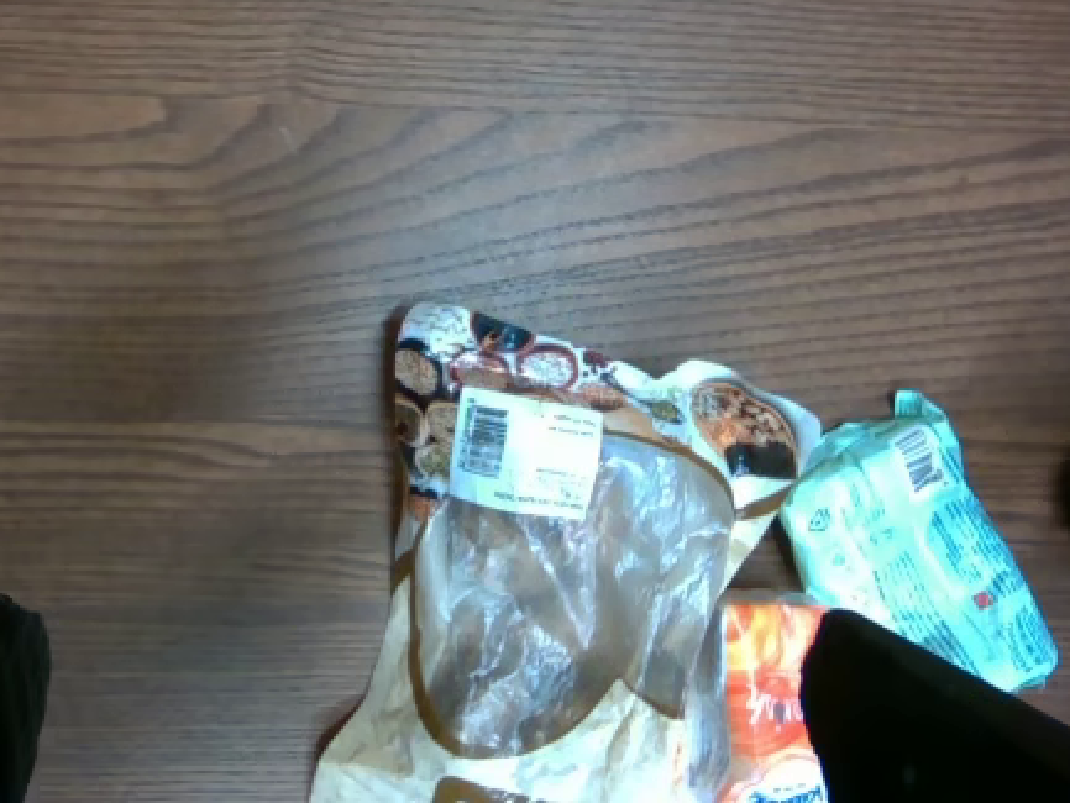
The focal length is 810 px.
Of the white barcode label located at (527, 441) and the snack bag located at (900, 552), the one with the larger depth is the snack bag.
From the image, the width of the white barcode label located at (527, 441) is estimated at 4.8 cm.
